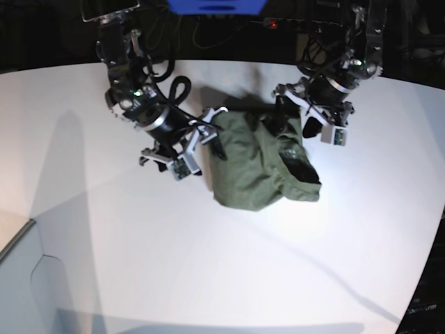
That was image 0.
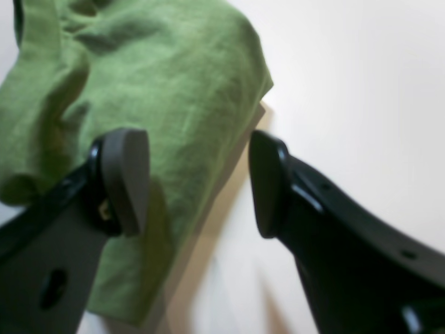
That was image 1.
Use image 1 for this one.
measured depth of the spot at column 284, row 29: 24 cm.
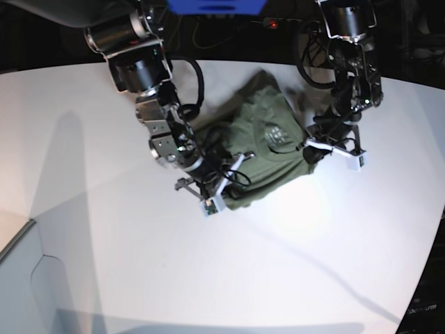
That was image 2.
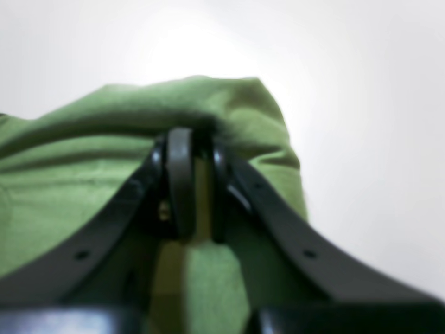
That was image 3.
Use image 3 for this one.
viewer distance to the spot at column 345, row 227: 12 cm.
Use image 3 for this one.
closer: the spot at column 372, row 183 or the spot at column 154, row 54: The spot at column 372, row 183.
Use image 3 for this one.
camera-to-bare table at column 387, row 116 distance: 13 cm.
